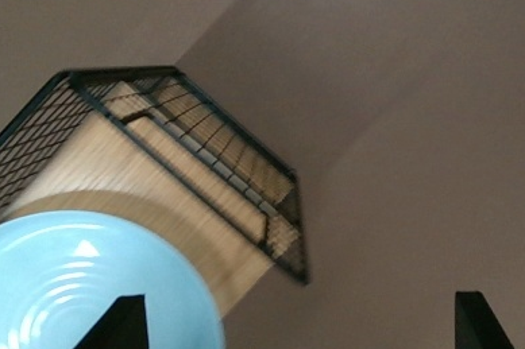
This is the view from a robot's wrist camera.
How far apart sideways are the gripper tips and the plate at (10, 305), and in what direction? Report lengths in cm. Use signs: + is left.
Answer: +19.0
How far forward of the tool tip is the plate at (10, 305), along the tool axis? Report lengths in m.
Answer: 0.152
